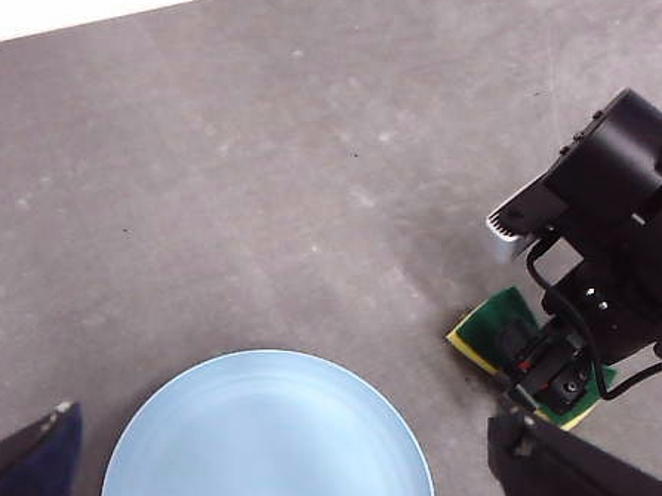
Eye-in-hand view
The plate at pixel 268,493 from the point at 331,89, distance? In cm, please. Say it as you would aloud.
Forty-three centimetres
Tell me the distance between the camera and the plate at pixel 268,493. In cm, please. Say it as you would aloud.
Forty-two centimetres
depth check: the point at 536,295 vs the point at 3,422, which is farther
The point at 536,295
Does the point at 582,298 or the point at 331,89 sit farther from the camera?
The point at 331,89
